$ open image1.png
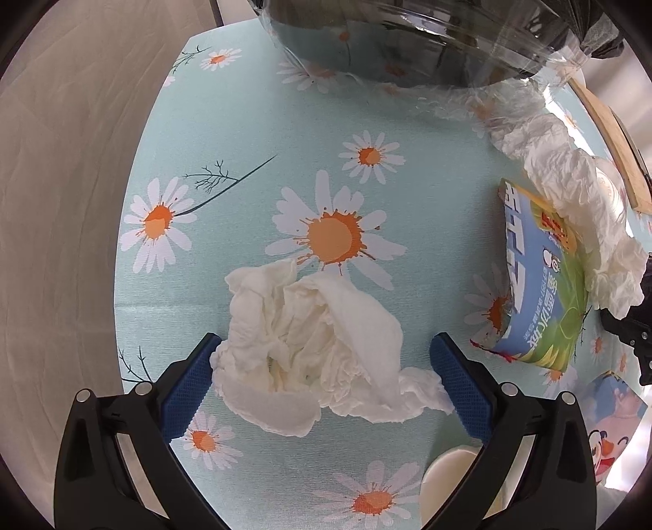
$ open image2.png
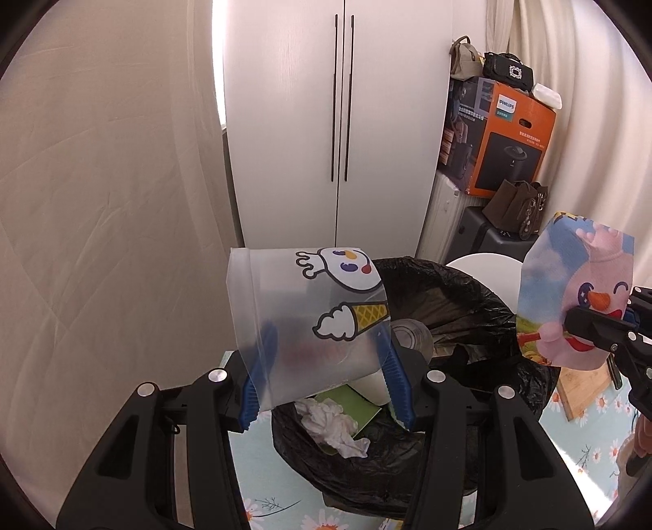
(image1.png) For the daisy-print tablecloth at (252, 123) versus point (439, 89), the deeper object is the daisy-print tablecloth at (252, 123).
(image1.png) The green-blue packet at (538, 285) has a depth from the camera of 74 millimeters.
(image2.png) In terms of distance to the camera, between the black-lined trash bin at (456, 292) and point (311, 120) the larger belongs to point (311, 120).
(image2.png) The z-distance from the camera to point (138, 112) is 333 millimeters.
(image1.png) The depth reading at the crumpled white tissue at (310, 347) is 93 millimeters.
